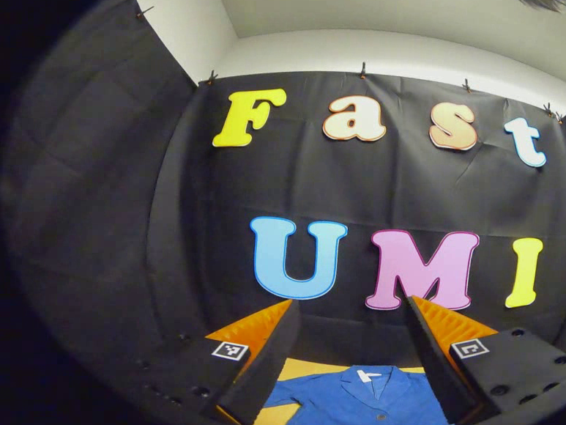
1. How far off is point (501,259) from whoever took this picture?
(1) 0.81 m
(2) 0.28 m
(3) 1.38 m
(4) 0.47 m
4
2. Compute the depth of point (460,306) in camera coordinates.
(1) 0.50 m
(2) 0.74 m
1
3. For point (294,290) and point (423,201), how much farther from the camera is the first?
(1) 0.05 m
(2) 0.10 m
2
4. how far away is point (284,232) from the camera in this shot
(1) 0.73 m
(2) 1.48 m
1
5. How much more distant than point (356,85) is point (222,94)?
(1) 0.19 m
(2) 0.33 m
1
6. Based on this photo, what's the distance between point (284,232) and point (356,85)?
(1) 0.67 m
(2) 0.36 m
1
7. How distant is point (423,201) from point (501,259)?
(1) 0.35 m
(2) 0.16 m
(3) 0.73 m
1
